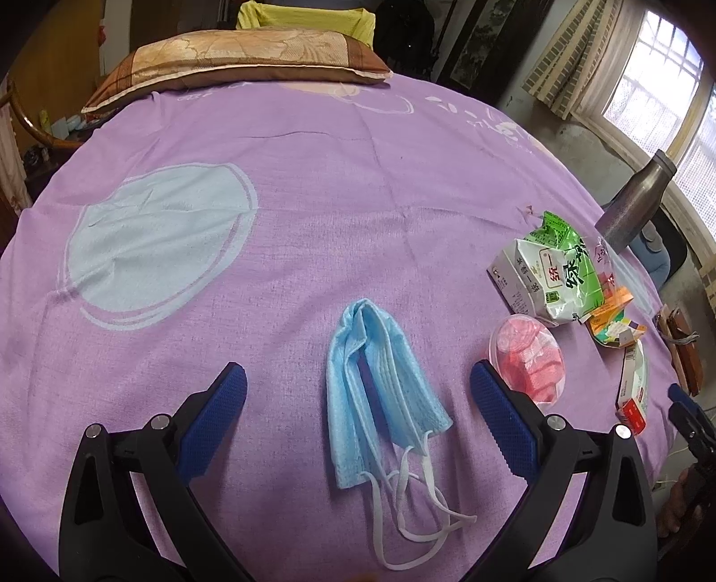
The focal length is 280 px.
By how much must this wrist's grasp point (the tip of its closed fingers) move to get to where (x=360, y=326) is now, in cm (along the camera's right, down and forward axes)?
(0.1, -1.6, 0.0)

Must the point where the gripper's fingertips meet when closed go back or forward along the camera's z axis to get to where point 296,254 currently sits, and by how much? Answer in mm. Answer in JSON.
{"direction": "forward", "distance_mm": 30}

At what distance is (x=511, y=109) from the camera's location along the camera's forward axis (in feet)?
4.378

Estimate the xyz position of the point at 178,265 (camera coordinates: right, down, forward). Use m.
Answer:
(-0.106, -0.013, 0.137)

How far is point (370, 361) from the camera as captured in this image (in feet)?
0.405

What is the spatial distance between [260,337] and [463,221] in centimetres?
18.6

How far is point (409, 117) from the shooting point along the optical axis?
0.365m

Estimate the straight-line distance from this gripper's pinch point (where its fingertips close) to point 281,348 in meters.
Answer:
0.037

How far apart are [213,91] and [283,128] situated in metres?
0.215

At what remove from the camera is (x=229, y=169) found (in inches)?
7.76

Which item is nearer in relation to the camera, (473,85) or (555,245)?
(555,245)

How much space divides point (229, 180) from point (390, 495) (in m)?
0.230

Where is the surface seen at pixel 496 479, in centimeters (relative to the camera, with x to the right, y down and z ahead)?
(7.3, 10.3, 10.6)

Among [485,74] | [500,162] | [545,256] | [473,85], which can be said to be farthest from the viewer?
[473,85]

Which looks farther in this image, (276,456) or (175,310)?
(175,310)

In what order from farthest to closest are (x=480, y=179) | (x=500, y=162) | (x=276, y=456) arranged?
1. (x=500, y=162)
2. (x=480, y=179)
3. (x=276, y=456)

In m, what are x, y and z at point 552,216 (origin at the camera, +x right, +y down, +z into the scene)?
(0.157, -0.057, 0.178)

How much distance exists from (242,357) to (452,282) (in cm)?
13.6

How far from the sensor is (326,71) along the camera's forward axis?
15.69 inches

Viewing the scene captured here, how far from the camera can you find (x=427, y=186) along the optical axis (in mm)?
243

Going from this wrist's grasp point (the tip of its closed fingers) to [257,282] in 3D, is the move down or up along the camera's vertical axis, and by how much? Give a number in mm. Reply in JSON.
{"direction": "up", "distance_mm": 37}

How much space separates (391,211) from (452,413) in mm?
149

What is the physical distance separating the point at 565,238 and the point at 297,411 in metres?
0.209

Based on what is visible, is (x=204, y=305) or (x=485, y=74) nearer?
(x=204, y=305)

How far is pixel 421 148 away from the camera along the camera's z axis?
0.973 feet

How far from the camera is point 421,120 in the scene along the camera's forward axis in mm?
369

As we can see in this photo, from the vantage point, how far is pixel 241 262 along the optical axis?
14.8cm
